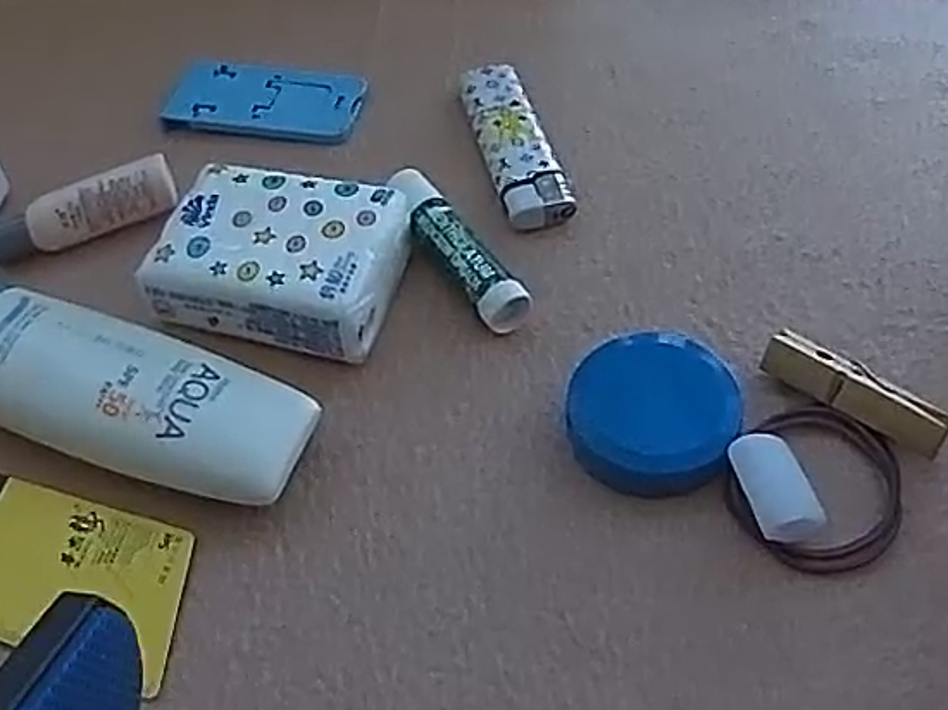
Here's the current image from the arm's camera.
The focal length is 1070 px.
The blue lid near (659,421) is how far from the box near (276,257)? Use metres.
0.123

Could you tell me the width of the blue lid near (659,421)? Use metres.
0.049

Tell me the distance from the camera to the blue lid near (659,421). Use metres.
0.291

